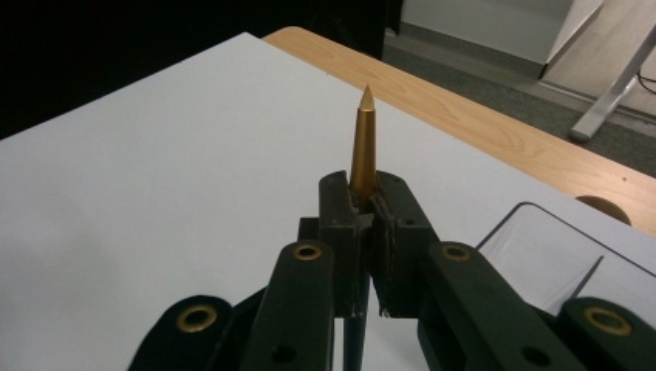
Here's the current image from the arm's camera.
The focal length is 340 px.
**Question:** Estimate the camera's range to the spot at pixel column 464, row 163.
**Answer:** approx. 34 centimetres

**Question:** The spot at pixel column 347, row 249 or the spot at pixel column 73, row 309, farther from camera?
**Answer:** the spot at pixel column 73, row 309

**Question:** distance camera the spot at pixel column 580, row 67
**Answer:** approx. 153 centimetres

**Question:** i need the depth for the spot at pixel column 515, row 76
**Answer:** approx. 152 centimetres

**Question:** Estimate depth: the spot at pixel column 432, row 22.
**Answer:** approx. 172 centimetres

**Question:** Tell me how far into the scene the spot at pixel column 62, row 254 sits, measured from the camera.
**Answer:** approx. 30 centimetres

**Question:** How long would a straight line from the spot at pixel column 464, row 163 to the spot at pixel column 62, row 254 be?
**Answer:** approx. 39 centimetres

